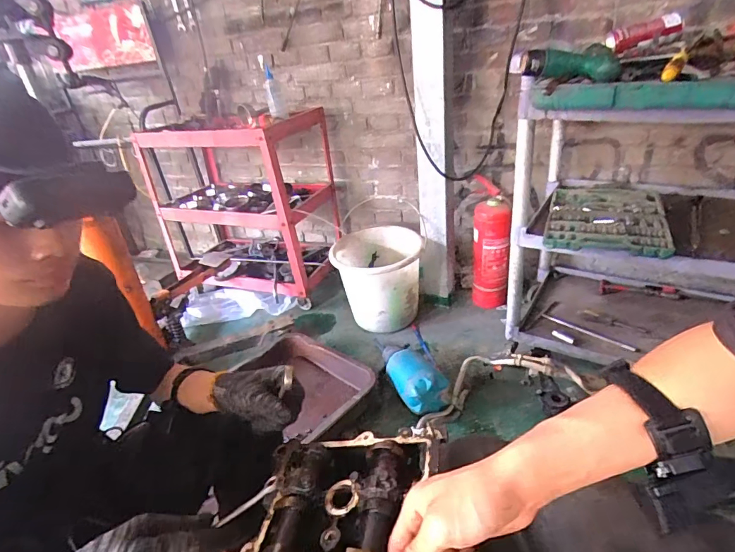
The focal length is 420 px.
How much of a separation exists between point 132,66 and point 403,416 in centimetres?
197.9

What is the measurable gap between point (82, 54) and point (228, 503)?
246.7 cm

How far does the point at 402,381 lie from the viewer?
1.198 metres

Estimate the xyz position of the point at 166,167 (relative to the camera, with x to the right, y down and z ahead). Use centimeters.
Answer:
(-108.6, -58.4, 224.3)

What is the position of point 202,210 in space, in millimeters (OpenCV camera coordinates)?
(-720, -287, 1810)

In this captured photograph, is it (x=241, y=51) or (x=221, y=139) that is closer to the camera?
(x=221, y=139)

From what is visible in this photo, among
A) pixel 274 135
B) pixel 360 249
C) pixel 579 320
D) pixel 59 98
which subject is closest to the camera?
pixel 579 320

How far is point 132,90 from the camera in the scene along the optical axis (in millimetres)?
2060

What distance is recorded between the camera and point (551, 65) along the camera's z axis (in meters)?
0.882

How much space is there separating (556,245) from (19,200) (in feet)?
3.422

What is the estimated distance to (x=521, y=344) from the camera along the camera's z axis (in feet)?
4.352

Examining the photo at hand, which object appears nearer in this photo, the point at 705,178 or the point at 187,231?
the point at 705,178

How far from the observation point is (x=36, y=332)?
0.602m

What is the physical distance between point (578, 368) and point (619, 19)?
3.508ft

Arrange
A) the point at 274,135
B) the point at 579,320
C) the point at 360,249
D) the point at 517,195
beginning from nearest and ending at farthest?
the point at 517,195
the point at 579,320
the point at 274,135
the point at 360,249

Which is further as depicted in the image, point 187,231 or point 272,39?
point 187,231

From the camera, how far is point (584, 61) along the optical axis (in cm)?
89.7

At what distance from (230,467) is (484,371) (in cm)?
81.0

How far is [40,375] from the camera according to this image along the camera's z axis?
614 millimetres

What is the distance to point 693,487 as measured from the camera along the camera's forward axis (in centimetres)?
30.2

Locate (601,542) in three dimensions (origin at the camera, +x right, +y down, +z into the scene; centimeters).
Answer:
(21.5, 24.5, 38.2)

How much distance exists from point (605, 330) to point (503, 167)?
27.59 inches

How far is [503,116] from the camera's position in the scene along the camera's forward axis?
5.007 feet
